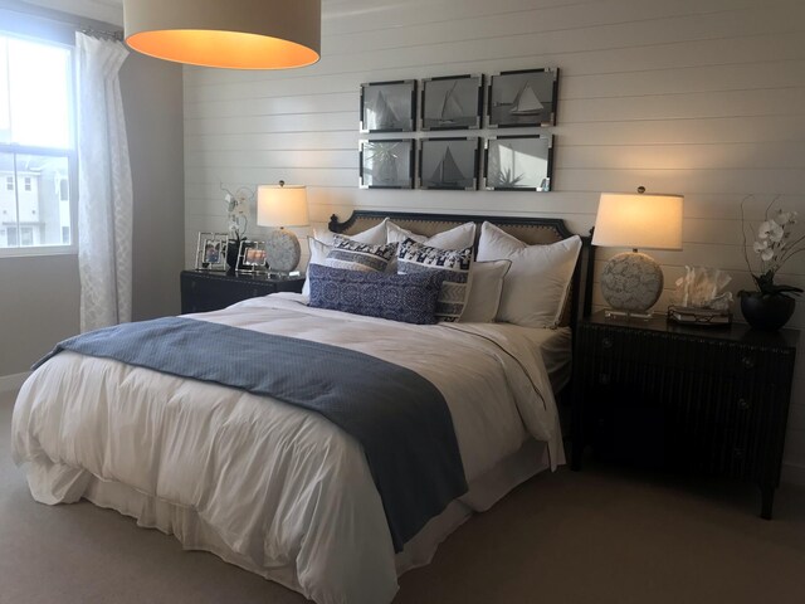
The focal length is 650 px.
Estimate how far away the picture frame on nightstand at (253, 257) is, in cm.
477.0
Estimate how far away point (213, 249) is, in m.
4.95
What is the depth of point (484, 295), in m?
3.43
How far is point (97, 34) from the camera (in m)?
4.52
